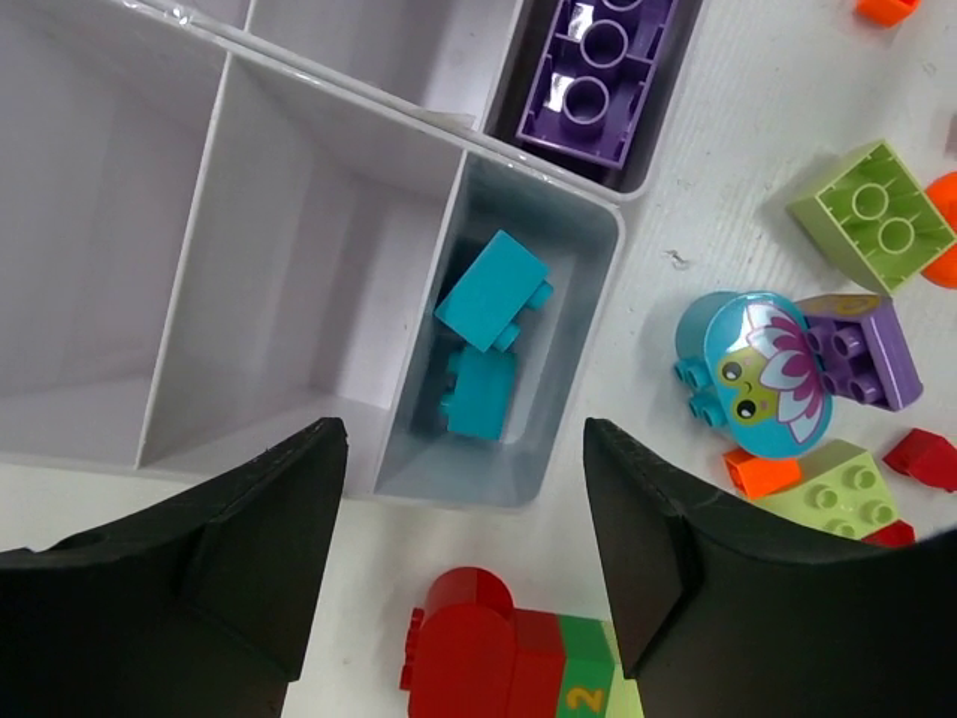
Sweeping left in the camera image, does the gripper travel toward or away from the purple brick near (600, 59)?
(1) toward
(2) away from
2
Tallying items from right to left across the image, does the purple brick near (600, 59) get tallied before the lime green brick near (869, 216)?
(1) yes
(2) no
2
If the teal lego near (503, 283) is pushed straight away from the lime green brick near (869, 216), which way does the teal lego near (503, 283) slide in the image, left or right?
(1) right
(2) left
2
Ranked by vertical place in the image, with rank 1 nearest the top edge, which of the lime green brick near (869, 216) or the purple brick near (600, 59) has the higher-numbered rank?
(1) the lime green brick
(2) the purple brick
1
